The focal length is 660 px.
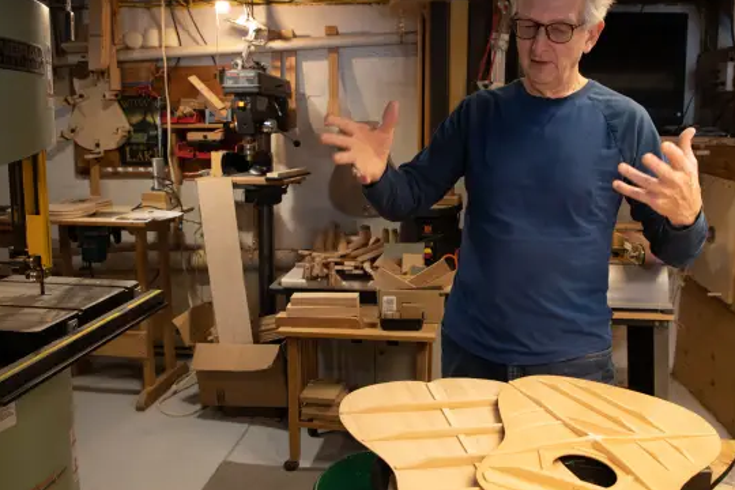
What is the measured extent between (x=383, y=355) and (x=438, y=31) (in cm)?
160

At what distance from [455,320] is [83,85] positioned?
3.27m

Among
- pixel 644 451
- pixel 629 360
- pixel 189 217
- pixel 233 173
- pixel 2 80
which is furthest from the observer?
pixel 189 217

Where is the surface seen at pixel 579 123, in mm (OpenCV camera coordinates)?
(469, -270, 1433)

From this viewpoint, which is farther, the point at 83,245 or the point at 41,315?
the point at 83,245

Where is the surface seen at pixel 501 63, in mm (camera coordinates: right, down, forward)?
(538, -729, 2602)

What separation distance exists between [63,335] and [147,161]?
2.66 m

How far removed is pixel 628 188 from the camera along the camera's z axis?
1.10 meters

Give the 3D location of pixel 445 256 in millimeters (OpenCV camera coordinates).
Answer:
(335, 49, 2799)

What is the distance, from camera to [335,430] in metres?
3.03

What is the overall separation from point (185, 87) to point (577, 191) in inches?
117

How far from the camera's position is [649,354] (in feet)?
8.24

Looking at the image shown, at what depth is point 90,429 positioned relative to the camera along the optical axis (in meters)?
3.21

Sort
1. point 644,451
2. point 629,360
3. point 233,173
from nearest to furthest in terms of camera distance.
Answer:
point 644,451, point 629,360, point 233,173

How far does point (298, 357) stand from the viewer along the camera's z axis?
9.12 ft

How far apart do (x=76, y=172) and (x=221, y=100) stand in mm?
1075

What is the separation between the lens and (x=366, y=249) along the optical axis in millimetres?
3399

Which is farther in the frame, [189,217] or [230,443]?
[189,217]

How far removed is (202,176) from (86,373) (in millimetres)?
1443

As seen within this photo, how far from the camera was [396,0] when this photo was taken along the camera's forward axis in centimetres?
316

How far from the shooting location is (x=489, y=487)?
866 millimetres

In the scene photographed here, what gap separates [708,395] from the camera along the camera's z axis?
3197 mm
